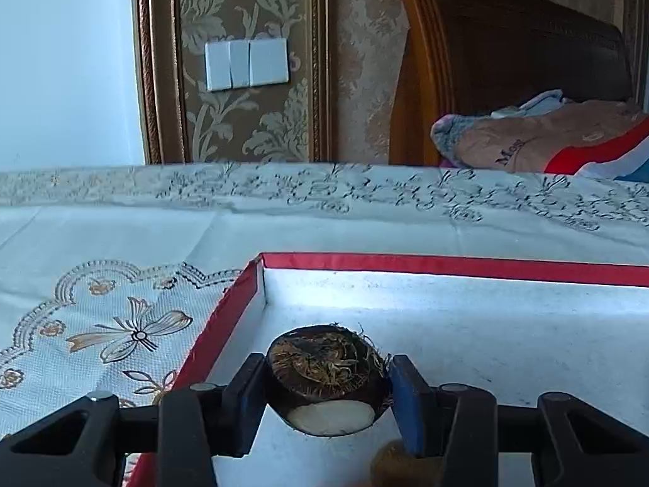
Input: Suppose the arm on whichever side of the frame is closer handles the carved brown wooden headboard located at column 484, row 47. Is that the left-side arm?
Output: No
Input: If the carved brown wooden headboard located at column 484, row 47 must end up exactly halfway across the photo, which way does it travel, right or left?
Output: Left
